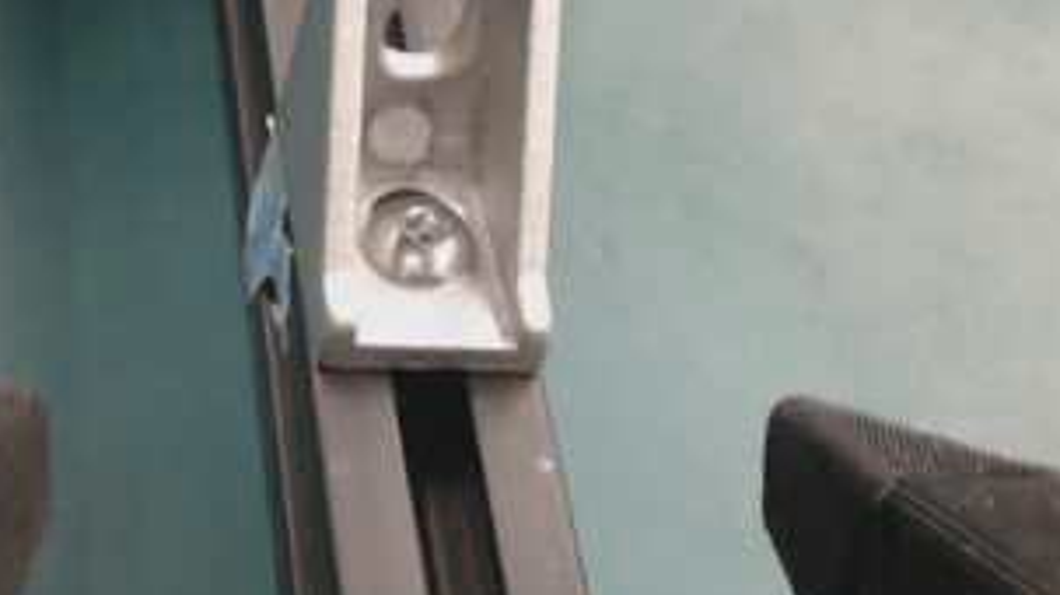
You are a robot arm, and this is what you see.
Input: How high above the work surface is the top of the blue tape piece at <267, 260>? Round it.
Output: 3 cm.
